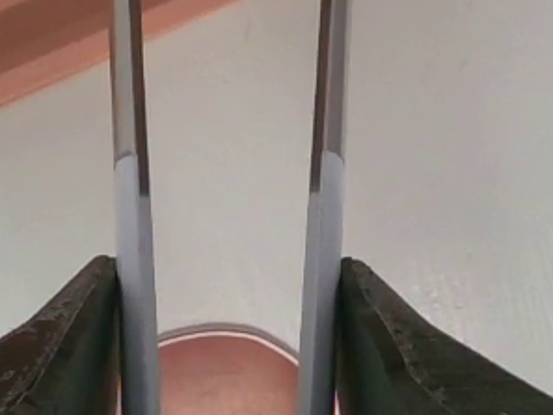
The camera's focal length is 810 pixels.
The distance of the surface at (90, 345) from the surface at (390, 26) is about 18.7cm.
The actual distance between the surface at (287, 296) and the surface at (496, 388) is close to 20.6cm.
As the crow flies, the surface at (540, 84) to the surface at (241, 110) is 10.3cm.
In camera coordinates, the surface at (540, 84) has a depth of 27.7cm.
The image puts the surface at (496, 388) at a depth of 8.9cm.
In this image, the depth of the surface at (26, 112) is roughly 26.3cm.
